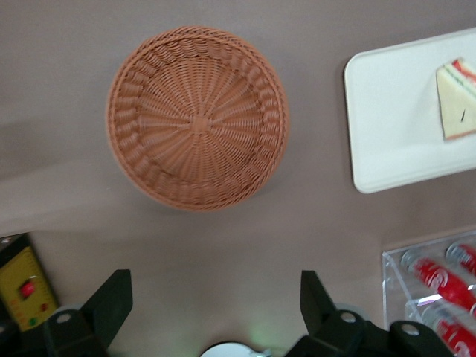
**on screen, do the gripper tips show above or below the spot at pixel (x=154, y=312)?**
above

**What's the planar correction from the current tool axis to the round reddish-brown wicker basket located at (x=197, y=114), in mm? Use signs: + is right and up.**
(-60, 111)

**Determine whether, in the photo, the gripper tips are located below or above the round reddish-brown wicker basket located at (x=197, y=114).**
below

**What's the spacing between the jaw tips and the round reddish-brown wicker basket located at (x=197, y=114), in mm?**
382

